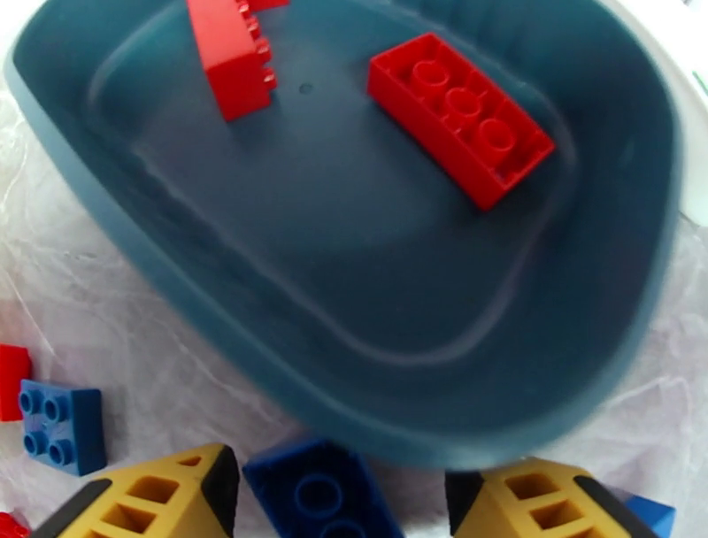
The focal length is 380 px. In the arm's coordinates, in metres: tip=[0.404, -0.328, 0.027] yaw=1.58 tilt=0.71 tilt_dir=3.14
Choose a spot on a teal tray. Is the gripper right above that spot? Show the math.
Teal tray: at (265, 354)
Where the gripper would land: (352, 459)
Gap right in the picture ~ -0.015 m
Gap up in the picture ~ 0.027 m
Picture right, in the arm's axes = (cos(yaw), sin(yaw)) = (cos(1.58), sin(1.58)) = (-0.009, 1.000)
Picture up, in the arm's axes = (-sin(yaw), cos(yaw)) = (-1.000, -0.009)
Move = gap right * picture right + gap up * picture up = -0.015 * (-0.009, 1.000) + 0.027 * (-1.000, -0.009) = (-0.027, -0.015) m
New position = tip + move = (0.404, -0.328) + (-0.027, -0.015) = (0.377, -0.343) m
Distance to move = sqrt((-0.027)**2 + (-0.015)**2) = 0.031 m
Lined up (within 0.02 m)? 0.031 >= 0.02, so no
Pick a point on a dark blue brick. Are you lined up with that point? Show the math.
Dark blue brick: at (314, 491)
Where the gripper would land: (352, 459)
Gap right in the picture ~ -0.010 m
Gap up in the picture ~ -0.011 m
Picture right, in the arm's axes = (cos(yaw), sin(yaw)) = (cos(1.58), sin(1.58)) = (-0.009, 1.000)
Picture up, in the arm's axes = (-sin(yaw), cos(yaw)) = (-1.000, -0.009)
Move = gap right * picture right + gap up * picture up = -0.010 * (-0.009, 1.000) + (-0.011) * (-1.000, -0.009) = (0.011, -0.010) m
New position = tip + move = (0.404, -0.328) + (0.011, -0.010) = (0.415, -0.338) m
Distance to move = sqrt(0.011**2 + (-0.010)**2) = 0.015 m
Lined up (within 0.02 m)? 0.015 < 0.02, so yes
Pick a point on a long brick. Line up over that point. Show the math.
Long brick: at (460, 119)
Where the gripper would land: (352, 459)
Gap right in the picture ~ 0.036 m
Gap up in the picture ~ 0.102 m
Picture right, in the arm's axes = (cos(yaw), sin(yaw)) = (cos(1.58), sin(1.58)) = (-0.009, 1.000)
Picture up, in the arm's axes = (-sin(yaw), cos(yaw)) = (-1.000, -0.009)
Move = gap right * picture right + gap up * picture up = 0.036 * (-0.009, 1.000) + 0.102 * (-1.000, -0.009) = (-0.102, 0.035) m
New position = tip + move = (0.404, -0.328) + (-0.102, 0.035) = (0.302, -0.293) m
Distance to move = sqrt((-0.102)**2 + 0.035**2) = 0.108 m
Lined up before the move (within 0.02 m)? 0.108 >= 0.02, so no
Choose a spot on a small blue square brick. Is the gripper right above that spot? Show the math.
Small blue square brick: at (57, 425)
Where the gripper would land: (352, 459)
Gap right in the picture ~ -0.101 m
Gap up in the picture ~ -0.004 m
Picture right, in the arm's axes = (cos(yaw), sin(yaw)) = (cos(1.58), sin(1.58)) = (-0.009, 1.000)
Picture up, in the arm's axes = (-sin(yaw), cos(yaw)) = (-1.000, -0.009)
Move = gap right * picture right + gap up * picture up = -0.101 * (-0.009, 1.000) + (-0.004) * (-1.000, -0.009) = (0.005, -0.101) m
New position = tip + move = (0.404, -0.328) + (0.005, -0.101) = (0.409, -0.429) m
Distance to move = sqrt(0.005**2 + (-0.101)**2) = 0.101 m
Lined up (within 0.02 m)? 0.101 >= 0.02, so no
